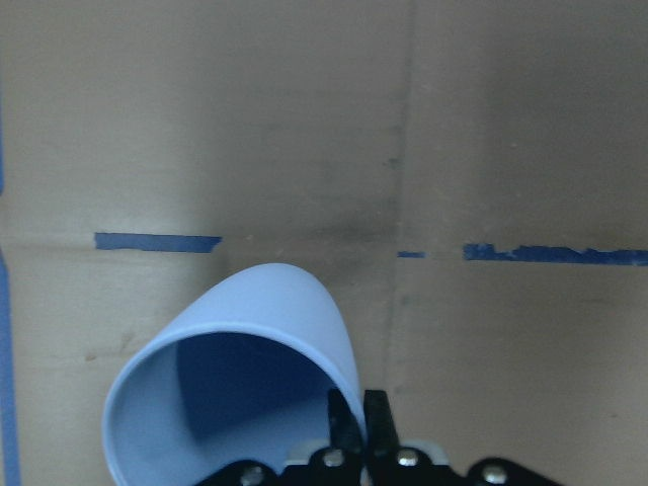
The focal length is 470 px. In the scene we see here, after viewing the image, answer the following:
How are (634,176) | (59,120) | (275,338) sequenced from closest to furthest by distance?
(275,338) < (59,120) < (634,176)

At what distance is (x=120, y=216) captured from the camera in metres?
0.277

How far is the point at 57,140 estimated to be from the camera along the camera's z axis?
0.268m

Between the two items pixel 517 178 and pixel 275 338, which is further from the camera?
pixel 517 178

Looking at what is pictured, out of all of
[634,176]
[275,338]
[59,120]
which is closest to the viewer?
[275,338]

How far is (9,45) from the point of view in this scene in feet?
0.849

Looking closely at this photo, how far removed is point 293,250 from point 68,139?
144 millimetres

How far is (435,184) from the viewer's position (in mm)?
284

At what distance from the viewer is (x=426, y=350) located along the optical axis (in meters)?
0.301

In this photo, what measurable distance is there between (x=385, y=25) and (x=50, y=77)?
7.56 inches

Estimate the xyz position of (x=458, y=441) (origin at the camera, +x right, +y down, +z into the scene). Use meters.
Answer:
(0.087, 0.134, 0.313)

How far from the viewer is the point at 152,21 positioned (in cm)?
26.1

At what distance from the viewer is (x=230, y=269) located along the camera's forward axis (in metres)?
0.286

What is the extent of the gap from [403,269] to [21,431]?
262mm

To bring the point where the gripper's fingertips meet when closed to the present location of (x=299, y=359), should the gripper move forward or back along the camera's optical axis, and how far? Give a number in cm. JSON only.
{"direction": "forward", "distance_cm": 8.1}

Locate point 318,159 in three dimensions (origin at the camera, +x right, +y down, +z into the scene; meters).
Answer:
(-0.006, -0.049, 0.278)

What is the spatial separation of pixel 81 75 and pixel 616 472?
429mm

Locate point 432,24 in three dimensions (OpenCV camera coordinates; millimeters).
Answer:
(60, -125, 270)

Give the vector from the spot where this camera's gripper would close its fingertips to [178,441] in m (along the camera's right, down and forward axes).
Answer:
(-0.067, 0.015, 0.011)

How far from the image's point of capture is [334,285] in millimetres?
291

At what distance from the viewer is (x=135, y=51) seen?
0.863ft

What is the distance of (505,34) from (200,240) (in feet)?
0.711

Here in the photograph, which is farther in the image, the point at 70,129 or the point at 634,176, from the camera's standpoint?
the point at 634,176

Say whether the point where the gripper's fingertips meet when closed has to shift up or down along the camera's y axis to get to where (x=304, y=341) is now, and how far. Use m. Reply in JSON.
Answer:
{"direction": "up", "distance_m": 0.029}

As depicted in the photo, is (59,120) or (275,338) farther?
(59,120)

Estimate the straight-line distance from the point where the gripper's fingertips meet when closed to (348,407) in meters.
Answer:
0.021

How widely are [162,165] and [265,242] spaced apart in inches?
2.95
